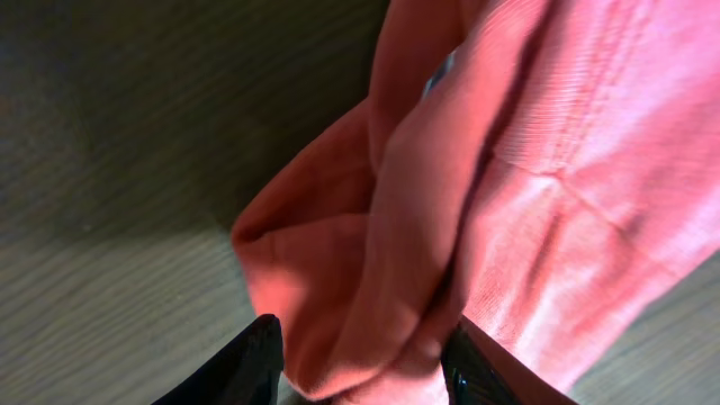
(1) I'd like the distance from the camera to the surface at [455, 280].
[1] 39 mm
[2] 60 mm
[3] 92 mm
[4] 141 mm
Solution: [3] 92 mm
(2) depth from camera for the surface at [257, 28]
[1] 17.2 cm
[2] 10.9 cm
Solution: [2] 10.9 cm
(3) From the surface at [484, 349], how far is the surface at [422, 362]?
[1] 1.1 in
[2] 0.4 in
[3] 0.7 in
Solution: [1] 1.1 in
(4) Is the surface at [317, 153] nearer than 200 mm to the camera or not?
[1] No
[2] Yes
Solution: [2] Yes
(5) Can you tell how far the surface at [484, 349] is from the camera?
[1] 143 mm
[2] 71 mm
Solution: [2] 71 mm
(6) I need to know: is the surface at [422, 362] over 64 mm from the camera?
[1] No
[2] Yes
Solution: [2] Yes
